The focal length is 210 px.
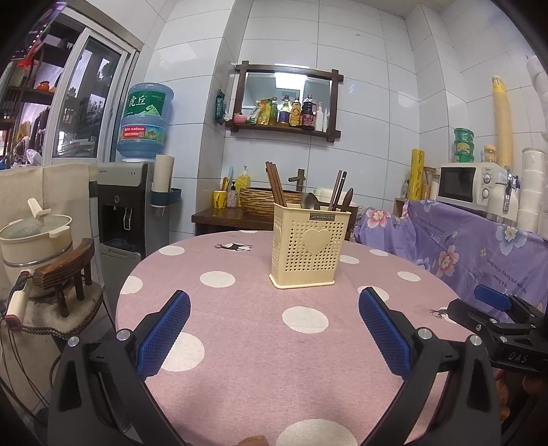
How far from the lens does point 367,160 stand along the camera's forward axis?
133.8 centimetres

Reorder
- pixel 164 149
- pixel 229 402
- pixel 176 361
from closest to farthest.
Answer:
pixel 229 402
pixel 176 361
pixel 164 149

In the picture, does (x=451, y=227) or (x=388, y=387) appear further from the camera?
(x=451, y=227)

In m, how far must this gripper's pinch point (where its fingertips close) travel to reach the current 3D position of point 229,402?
0.14

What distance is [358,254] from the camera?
642 millimetres

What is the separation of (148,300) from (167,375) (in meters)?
0.16

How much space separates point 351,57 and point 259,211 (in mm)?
1418

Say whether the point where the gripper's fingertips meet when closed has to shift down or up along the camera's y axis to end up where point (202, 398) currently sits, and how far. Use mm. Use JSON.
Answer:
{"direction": "down", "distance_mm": 126}

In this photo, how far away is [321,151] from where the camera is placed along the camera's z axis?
4.396ft

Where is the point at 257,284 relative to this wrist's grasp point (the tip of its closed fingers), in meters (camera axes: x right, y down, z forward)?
(-0.033, 0.071, 0.265)

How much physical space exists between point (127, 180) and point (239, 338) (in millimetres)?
852

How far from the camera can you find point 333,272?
0.42 metres

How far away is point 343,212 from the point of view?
38.1cm

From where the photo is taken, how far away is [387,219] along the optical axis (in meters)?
0.94

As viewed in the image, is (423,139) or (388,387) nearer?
(388,387)

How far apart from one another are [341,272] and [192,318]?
360mm

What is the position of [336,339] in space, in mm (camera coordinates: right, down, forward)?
(86, 151, 254)

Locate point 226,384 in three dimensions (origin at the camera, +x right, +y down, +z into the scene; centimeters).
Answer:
(-4.9, 15.7, 16.8)

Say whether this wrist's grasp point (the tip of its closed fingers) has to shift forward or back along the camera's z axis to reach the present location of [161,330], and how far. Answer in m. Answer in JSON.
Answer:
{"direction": "back", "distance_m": 0.057}

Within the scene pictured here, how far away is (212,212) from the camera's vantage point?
1.11 m

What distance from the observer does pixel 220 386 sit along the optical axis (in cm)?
16.4

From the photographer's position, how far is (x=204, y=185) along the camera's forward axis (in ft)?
3.70

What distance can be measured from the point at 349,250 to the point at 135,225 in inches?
35.17

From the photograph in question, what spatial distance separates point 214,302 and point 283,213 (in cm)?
18.7

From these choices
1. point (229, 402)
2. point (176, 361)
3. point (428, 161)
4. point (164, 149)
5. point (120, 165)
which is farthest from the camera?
point (428, 161)

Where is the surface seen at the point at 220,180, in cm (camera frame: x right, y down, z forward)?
(-37.7, -34.6, 140.7)
